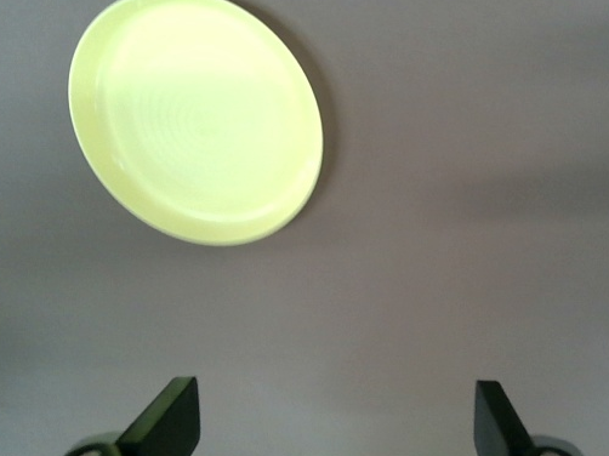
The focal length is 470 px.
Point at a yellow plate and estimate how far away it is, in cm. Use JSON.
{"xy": [195, 110], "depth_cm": 34.4}
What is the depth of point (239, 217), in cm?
37.6
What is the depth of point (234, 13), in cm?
30.2
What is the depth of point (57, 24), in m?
0.327
